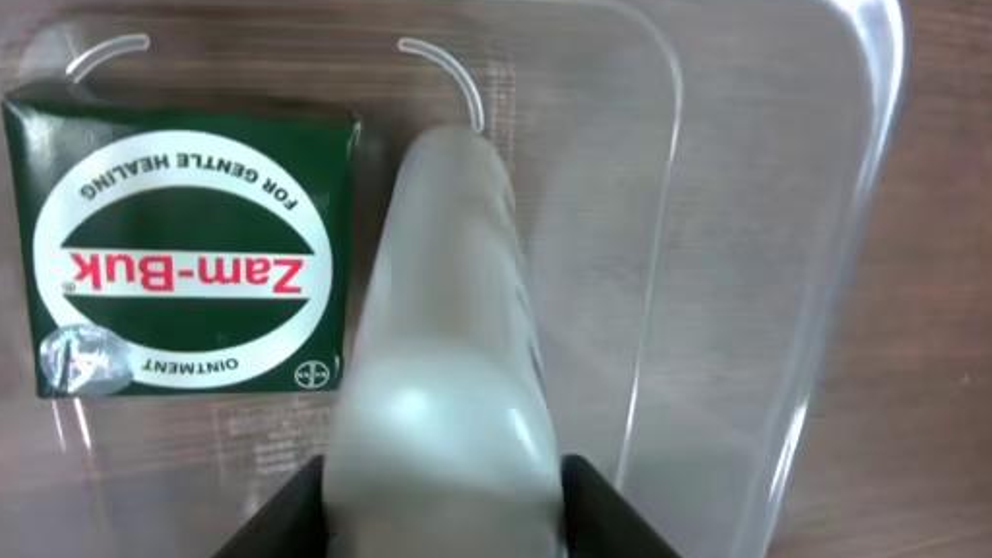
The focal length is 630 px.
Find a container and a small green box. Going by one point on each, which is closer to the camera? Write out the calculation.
Container: pixel (679, 51), depth ≈ 17.9 cm
Small green box: pixel (185, 202), depth ≈ 12.1 cm
Comparison: 12.1 < 17.9
Closer to the camera: small green box
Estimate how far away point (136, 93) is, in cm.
13.9
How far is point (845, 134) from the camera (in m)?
0.21
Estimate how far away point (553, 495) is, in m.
0.08
